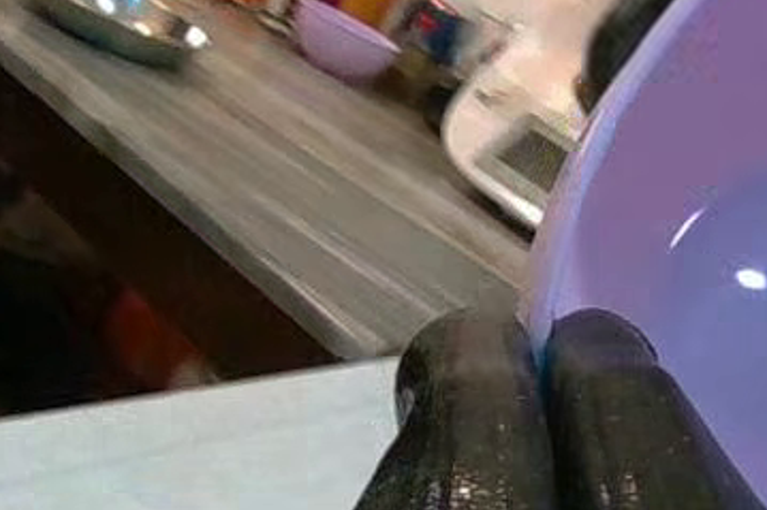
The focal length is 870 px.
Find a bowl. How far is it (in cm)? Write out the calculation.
Location: (338, 43)
Endpoints: (295, 19), (382, 68)
Span in the image = √((382 − 295)² + (68 − 19)²) = 100 px
Actual span ≈ 12.1 cm
Depth = focal length × actual span ÷ span in the image = 870 × 12.1 ÷ 100 = 105.3 cm
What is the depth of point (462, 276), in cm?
61.3
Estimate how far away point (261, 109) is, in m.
0.76
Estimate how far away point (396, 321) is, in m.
0.48
